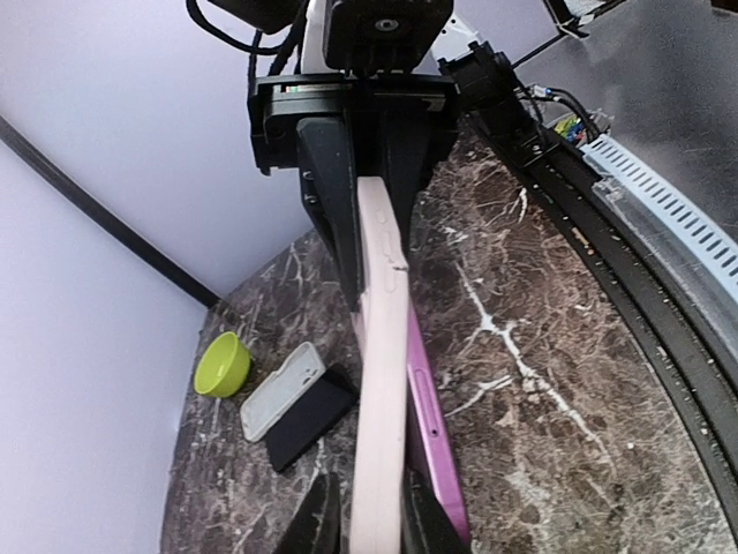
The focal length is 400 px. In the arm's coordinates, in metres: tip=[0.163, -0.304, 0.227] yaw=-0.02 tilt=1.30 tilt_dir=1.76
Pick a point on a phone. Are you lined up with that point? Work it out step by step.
Phone: at (437, 428)
Where the gripper would land if lowered straight down: (558, 537)
Gap right in the image ~ 0.020 m (measured in the arm's xy plane; from this camera angle, the point appears left of the landing spot)
Gap up in the image ~ 0.013 m
Image right, in the arm's axes = (cos(yaw), sin(yaw)) = (cos(-0.02), sin(-0.02)) = (1.000, -0.020)
Image up, in the arm's axes = (-sin(yaw), cos(yaw)) = (0.020, 1.000)
Move = gap right * image right + gap up * image up = 0.020 * (1.000, -0.020) + 0.013 * (0.020, 1.000) = (0.020, 0.013) m
Target = tip + move = (0.163, -0.304) + (0.020, 0.013) = (0.183, -0.291) m
Distance to move = sqrt(0.020**2 + 0.013**2) = 0.024 m
Lined up (within 0.02 m)? 0.024 >= 0.02, so no
